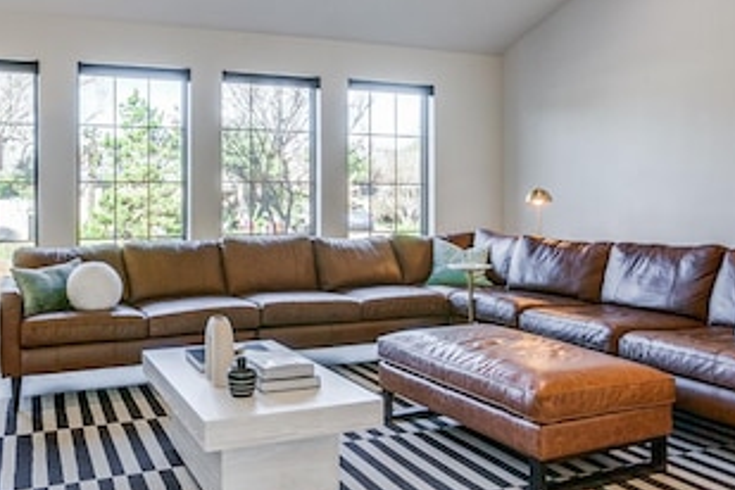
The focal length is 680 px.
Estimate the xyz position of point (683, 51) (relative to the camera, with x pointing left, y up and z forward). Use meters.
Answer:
(-2.09, 1.33, 4.82)

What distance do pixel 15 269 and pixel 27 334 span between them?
50 cm

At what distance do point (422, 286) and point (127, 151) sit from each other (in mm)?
2375

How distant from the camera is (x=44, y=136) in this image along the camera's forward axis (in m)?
4.38

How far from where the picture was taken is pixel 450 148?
19.9 feet

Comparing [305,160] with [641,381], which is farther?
[305,160]

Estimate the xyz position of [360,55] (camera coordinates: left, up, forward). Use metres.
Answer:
(0.08, 1.58, 5.55)

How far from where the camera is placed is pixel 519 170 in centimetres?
618

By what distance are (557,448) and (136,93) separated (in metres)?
3.68

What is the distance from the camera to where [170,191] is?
493 centimetres

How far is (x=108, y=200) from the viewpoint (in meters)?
4.70

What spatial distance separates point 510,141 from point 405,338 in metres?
3.34

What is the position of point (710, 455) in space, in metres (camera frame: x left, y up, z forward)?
(-1.45, -0.90, 3.26)

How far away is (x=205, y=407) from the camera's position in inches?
94.5

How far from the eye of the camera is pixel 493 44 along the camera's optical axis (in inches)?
237

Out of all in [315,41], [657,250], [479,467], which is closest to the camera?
[479,467]

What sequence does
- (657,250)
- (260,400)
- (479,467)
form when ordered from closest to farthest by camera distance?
(260,400), (479,467), (657,250)

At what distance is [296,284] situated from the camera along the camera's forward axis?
15.6 ft

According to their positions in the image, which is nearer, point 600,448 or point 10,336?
point 600,448

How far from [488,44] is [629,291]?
2.65 m

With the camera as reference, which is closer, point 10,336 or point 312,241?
point 10,336

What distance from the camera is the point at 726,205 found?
15.3ft

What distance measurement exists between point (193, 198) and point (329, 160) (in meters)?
1.18
